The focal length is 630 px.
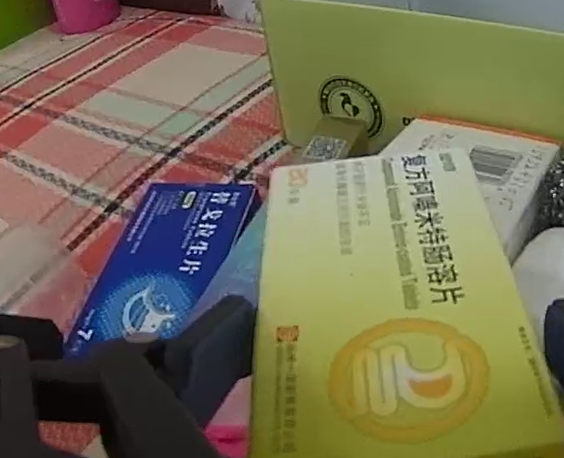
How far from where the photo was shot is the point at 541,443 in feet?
0.33

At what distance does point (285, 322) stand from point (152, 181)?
217 millimetres

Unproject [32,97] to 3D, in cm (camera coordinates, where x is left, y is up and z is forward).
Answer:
(19.0, 9.2, 44.5)

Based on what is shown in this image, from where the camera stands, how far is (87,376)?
0.293ft

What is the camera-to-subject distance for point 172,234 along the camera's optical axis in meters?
0.28

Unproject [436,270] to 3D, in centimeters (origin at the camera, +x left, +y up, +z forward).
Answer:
(-3.4, -1.0, 14.0)

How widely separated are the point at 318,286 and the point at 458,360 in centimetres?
3.7

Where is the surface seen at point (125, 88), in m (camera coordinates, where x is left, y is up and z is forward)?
(0.111, 0.095, 0.429)

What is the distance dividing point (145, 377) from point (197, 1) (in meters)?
0.50

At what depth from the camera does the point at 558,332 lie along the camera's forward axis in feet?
0.39

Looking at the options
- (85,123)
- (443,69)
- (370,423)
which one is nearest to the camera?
(370,423)

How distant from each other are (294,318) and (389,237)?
0.107ft

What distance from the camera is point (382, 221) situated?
157 mm

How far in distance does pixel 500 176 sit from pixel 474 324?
0.11 metres

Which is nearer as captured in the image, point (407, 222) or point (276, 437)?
point (276, 437)

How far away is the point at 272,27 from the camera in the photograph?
0.29 meters

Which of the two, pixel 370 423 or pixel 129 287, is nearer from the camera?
pixel 370 423

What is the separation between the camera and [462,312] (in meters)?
0.13

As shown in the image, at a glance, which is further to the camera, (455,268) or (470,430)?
(455,268)

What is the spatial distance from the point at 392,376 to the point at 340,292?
0.03m

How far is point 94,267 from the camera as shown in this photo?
295 millimetres

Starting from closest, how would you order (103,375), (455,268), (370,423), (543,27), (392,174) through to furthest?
(103,375)
(370,423)
(455,268)
(392,174)
(543,27)

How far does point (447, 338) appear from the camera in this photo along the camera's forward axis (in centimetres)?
12.5
